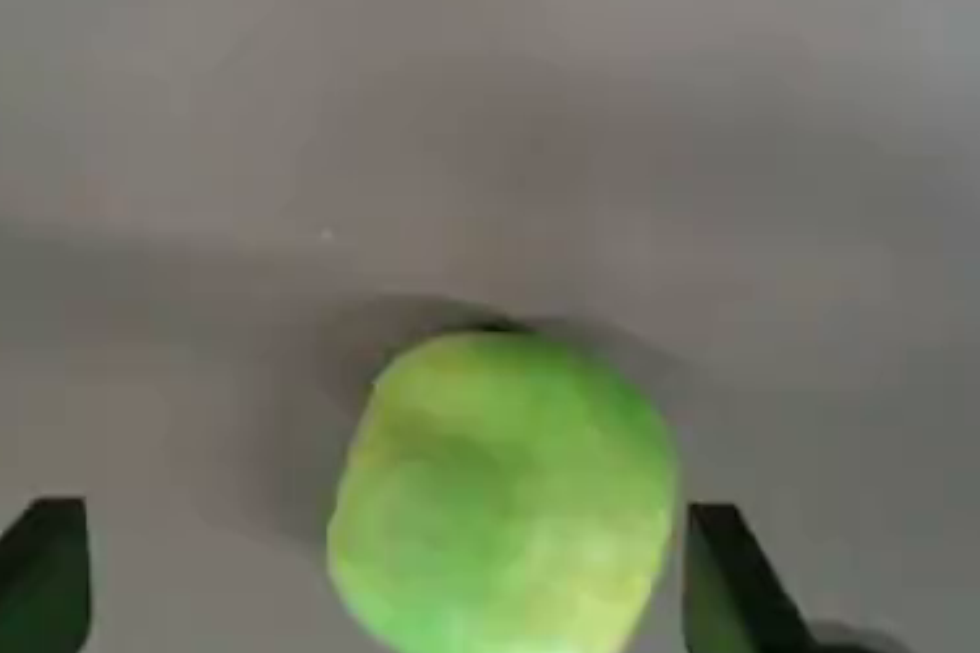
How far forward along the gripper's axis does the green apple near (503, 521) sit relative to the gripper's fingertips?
4.6 cm
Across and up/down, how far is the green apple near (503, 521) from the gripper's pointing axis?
1.9 cm right, 2.2 cm down
